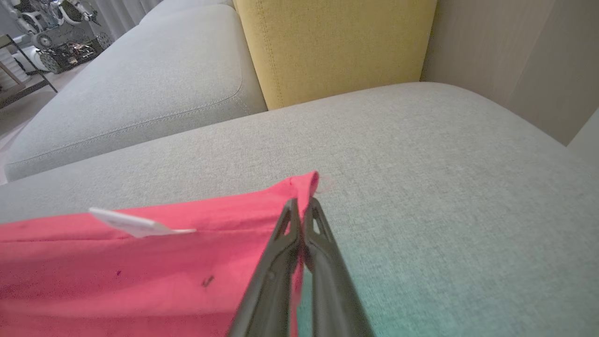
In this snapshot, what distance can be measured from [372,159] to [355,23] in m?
0.252

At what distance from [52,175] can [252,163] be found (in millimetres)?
280

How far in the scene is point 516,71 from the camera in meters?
0.296

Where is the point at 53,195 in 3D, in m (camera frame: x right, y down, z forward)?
(-0.276, 0.008, 0.246)

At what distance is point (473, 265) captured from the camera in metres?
0.140

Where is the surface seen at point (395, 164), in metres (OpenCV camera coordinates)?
(0.085, -0.020, 0.205)

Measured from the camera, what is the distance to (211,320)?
12.5 cm

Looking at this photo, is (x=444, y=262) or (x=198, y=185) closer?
(x=444, y=262)

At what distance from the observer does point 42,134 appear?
0.432 metres

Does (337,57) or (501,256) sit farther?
(337,57)

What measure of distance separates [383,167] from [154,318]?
0.647ft

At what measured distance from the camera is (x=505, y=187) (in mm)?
177

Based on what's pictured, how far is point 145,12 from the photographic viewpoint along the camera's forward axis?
8.638 feet

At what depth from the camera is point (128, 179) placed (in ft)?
0.793

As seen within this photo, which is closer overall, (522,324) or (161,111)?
(522,324)

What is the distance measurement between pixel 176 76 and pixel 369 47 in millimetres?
392

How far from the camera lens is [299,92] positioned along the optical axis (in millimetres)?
407

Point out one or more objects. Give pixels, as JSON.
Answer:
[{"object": "white tag", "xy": [135, 224]}]
